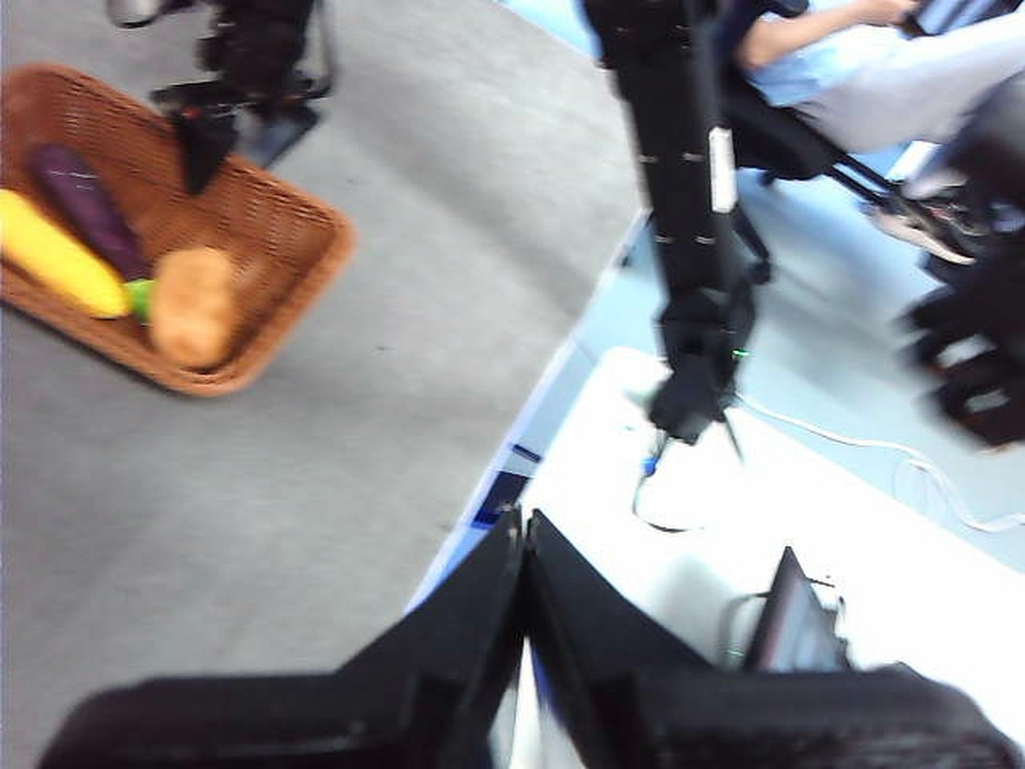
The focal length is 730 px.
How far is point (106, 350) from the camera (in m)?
0.492
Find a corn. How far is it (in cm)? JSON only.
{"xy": [60, 255], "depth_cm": 51.2}
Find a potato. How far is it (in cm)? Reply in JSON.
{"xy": [194, 306], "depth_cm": 51.3}
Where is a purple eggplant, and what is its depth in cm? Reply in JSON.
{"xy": [88, 207], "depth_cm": 55.1}
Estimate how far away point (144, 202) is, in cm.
59.1
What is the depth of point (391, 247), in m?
0.666
